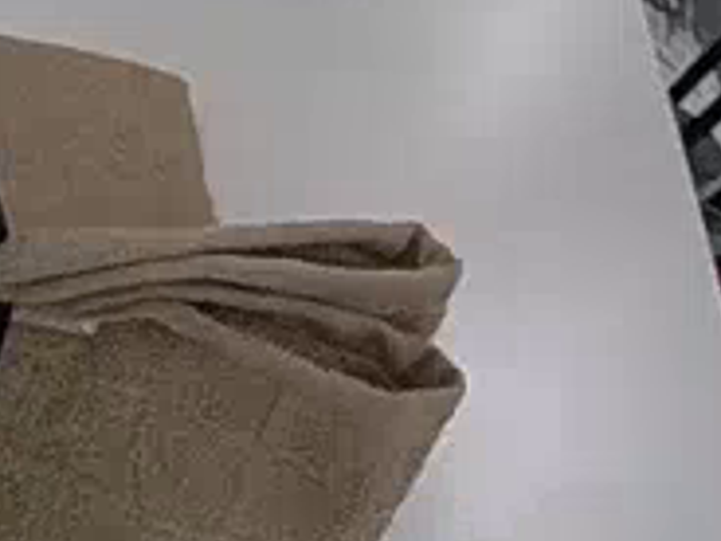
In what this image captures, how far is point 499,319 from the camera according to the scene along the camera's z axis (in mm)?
464

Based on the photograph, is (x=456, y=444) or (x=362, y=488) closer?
(x=362, y=488)

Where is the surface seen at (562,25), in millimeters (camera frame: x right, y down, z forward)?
(168, -206, 729)

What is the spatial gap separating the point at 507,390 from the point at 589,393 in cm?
5.7

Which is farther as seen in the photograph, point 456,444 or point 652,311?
point 652,311

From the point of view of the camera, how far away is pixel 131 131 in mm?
388

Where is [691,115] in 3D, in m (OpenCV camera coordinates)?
(1.052, -0.497, 2.806)

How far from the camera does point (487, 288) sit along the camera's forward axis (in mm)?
475

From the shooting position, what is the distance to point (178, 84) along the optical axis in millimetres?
423

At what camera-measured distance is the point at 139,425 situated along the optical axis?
255mm

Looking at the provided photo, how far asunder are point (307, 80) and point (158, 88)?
118 millimetres

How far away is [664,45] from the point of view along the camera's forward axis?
122.65 inches

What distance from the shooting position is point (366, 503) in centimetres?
26.8

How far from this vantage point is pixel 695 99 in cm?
294.4

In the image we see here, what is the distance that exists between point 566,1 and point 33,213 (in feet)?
1.875

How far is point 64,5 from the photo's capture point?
0.439 m

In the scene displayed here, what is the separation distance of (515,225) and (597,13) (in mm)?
349

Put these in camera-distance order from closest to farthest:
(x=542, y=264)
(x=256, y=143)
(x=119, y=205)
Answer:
1. (x=119, y=205)
2. (x=256, y=143)
3. (x=542, y=264)

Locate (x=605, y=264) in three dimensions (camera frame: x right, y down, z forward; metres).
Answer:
(0.152, -0.004, 0.547)

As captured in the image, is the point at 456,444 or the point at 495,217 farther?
the point at 495,217

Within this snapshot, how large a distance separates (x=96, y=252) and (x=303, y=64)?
33.6 cm

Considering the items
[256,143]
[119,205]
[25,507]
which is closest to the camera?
[25,507]

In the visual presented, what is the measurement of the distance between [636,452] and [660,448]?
1.9 centimetres
